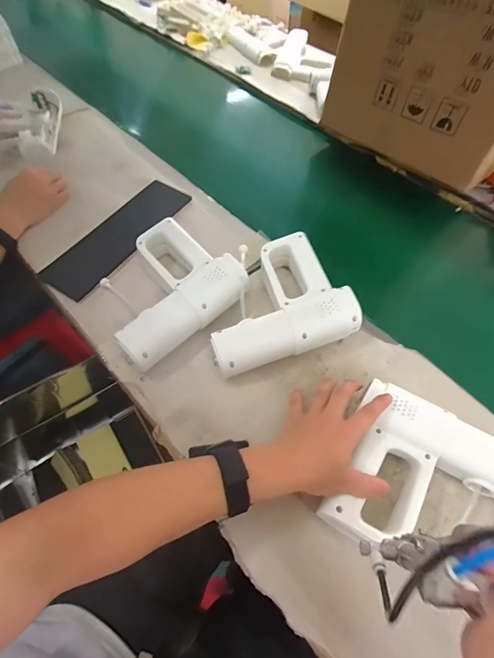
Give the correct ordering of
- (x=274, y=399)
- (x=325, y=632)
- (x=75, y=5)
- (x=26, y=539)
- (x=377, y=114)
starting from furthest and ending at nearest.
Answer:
(x=75, y=5)
(x=377, y=114)
(x=274, y=399)
(x=325, y=632)
(x=26, y=539)

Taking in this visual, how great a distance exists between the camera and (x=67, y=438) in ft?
3.629

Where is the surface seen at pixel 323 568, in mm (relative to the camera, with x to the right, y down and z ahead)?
(84, 265, 378)

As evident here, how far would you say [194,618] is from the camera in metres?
0.455

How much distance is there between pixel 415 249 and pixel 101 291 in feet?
2.375

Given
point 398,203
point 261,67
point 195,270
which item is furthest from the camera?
point 261,67

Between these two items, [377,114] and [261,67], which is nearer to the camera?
[377,114]

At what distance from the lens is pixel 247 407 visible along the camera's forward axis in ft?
1.512

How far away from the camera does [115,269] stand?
0.588 metres

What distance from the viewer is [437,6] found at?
0.567 m

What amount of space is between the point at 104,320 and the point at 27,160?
55.7cm

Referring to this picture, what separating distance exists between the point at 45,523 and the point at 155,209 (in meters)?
0.538

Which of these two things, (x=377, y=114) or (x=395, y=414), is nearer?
(x=395, y=414)

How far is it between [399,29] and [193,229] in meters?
0.515

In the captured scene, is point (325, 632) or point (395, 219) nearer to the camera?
point (325, 632)

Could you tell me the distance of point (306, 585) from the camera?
0.370m

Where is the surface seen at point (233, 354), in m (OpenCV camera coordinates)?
(-0.018, 0.034, 0.447)

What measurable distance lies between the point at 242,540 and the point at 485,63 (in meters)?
0.799

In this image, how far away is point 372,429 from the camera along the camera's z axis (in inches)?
16.12

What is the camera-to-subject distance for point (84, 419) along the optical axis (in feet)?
3.630

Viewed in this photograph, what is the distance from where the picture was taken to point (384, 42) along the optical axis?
63.8 centimetres

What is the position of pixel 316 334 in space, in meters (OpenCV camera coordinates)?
(0.095, 0.008, 0.470)

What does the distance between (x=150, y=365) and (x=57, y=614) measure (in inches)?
13.49
